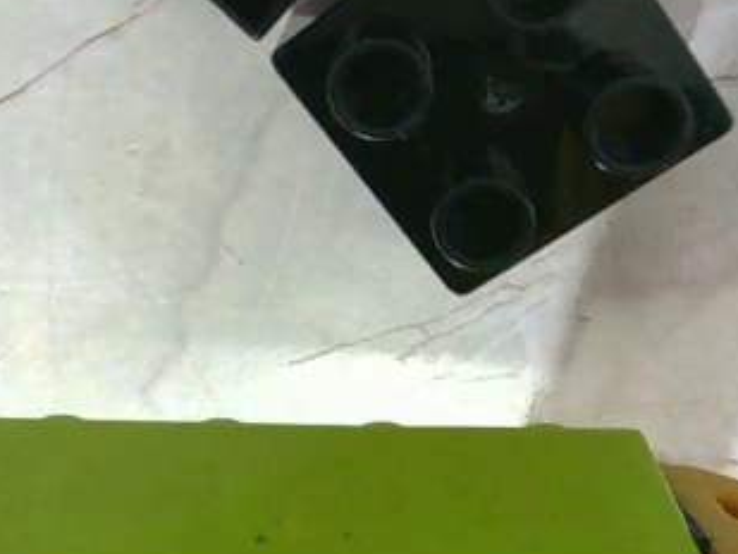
Between the lime green brick at (297, 516) and the counter at (130, 290), the one that lies farther from the camera is the counter.
The distance of the counter at (130, 290) from the lime green brick at (297, 516) is about 49 mm.
In camera coordinates, point (15, 154) has a depth of 111 mm.
Looking through the camera, point (435, 137) is about 88 mm away.
The range from the camera to point (154, 345) is 122 mm.
From the look of it, point (648, 142) is 86 mm from the camera.
Of the two, point (736, 493) and point (290, 309), the farther is point (290, 309).
In camera coordinates, point (562, 63) has a depth of 85 mm.
